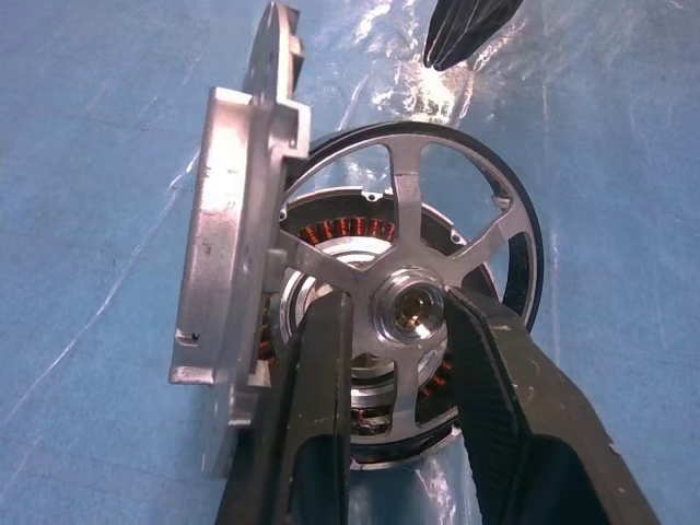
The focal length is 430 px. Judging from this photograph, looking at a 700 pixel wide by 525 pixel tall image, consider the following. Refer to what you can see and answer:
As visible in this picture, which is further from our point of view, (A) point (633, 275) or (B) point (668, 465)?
(A) point (633, 275)

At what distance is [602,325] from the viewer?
167mm

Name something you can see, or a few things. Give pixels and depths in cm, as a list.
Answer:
- silver plate [235,264]: 7.9 cm

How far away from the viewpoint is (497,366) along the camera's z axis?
7.0cm

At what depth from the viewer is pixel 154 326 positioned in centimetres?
16.4

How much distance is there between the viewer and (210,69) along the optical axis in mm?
239

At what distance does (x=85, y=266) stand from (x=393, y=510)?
6.02 inches

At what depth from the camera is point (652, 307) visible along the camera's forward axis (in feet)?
0.563

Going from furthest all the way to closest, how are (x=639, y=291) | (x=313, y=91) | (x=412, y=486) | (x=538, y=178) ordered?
(x=313, y=91)
(x=538, y=178)
(x=639, y=291)
(x=412, y=486)

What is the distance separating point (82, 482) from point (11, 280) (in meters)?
0.091

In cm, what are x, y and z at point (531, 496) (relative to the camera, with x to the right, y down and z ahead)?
(2.6, 3.4, 6.2)

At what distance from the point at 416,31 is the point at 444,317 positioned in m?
0.231

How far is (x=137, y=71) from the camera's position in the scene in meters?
0.237

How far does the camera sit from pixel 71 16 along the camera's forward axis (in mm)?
262

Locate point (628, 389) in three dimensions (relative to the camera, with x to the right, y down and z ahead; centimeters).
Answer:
(10.1, 4.5, 15.5)

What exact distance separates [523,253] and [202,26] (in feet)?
0.813

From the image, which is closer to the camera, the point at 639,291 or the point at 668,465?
the point at 668,465

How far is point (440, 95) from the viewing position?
234mm
